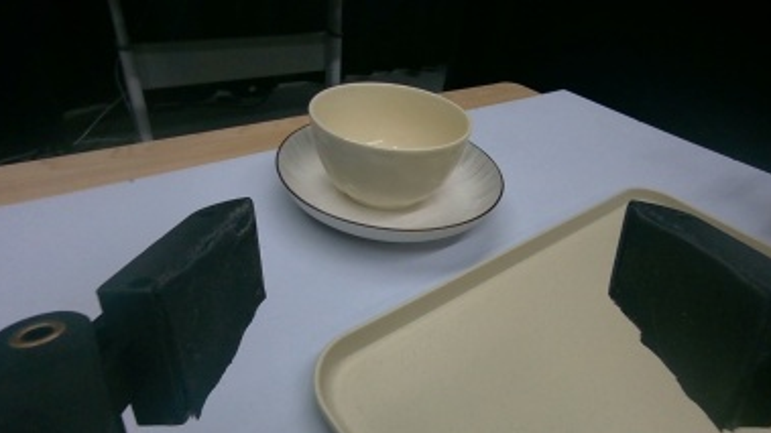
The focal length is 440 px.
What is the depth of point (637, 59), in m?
0.781
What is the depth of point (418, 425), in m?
0.210
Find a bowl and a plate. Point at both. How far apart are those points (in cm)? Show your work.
Bowl: pixel (389, 131), depth: about 38.5 cm
Plate: pixel (464, 200), depth: about 36.5 cm
Gap in the image plane: about 8.9 cm
Depth gap = 38.5 - 36.5 = 2.0 cm
Straight-line distance = sqrt(gap in the image plane^2 + depth gap^2) = sqrt(8.9^2 + 2.0^2) = 9.1 cm
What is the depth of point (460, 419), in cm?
21.6
